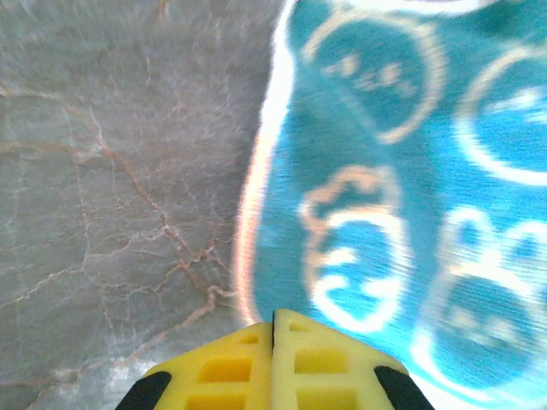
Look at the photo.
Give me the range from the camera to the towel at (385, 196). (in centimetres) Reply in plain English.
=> The camera is separated from the towel at (385, 196) by 11.5 centimetres.
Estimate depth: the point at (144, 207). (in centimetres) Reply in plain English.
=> From the lens, the point at (144, 207) is about 12.0 centimetres away.
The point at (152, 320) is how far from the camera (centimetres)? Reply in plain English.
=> In camera coordinates, the point at (152, 320) has a depth of 12.1 centimetres.
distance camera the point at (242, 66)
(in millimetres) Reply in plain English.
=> The camera sees the point at (242, 66) at a depth of 126 millimetres.
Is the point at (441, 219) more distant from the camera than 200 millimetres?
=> No.
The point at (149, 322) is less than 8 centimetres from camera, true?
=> No.
